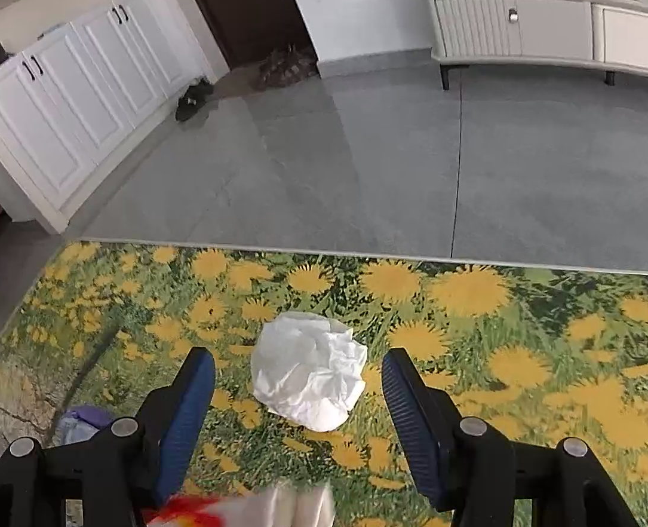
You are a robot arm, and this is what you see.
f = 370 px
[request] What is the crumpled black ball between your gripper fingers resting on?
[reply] The ball is white; it's on the flower-print surface.
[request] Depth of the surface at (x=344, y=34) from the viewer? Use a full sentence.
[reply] The surface at (x=344, y=34) sits 149 cm from the camera.
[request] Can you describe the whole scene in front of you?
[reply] My two gripper fingers are over a surface printed with yellow flowers and green grass, with a crumpled white ball near the middle. Parts of a red and white item and something with a purple top show near the bottom edge. Beyond the surface is a grey tiled floor with white cabinets on the left, some footwear near a doorway, and a low cabinet with dark legs on the right.
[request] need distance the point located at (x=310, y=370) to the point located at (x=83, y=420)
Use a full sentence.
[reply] In the real scene, the point located at (x=310, y=370) and the point located at (x=83, y=420) are separated by 13 cm, point to point.
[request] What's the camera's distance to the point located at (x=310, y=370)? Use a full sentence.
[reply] Seen from the camera, the point located at (x=310, y=370) lies at a depth of 15 cm.
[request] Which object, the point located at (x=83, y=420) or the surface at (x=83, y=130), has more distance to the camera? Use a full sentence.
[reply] For the point located at (x=83, y=420) versus the surface at (x=83, y=130), the deeper object is the surface at (x=83, y=130).
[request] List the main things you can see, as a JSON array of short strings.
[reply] ["crumpled white ball", "flower-print surface", "red and white item at the bottom edge", "item with a purple top", "white cabinets", "low cabinet with dark legs", "dark footwear", "grey tiled floor", "gripper fingers"]
